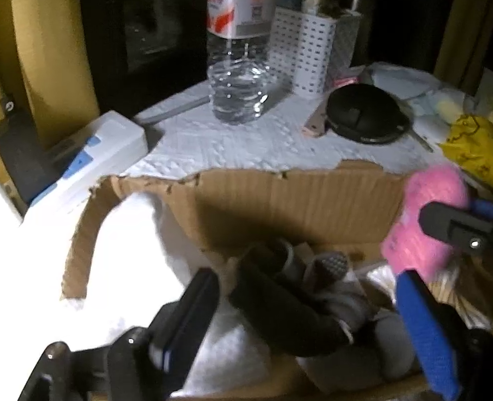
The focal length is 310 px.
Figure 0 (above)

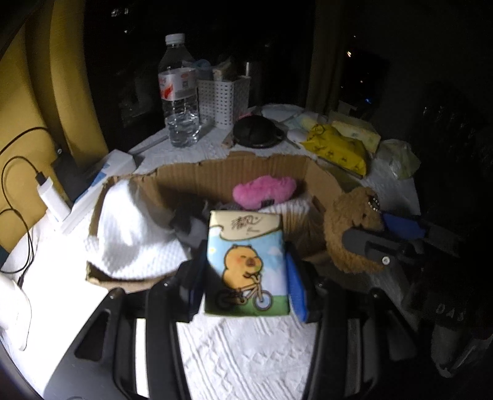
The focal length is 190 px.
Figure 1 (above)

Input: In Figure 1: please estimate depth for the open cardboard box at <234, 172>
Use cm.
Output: 22.7 centimeters
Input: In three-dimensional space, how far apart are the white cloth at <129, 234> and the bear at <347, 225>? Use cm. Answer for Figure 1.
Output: 16.6 centimeters
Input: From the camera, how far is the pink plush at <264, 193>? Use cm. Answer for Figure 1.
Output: 21.3 centimeters
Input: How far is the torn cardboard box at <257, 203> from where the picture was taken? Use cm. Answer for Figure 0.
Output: 19.7 centimeters
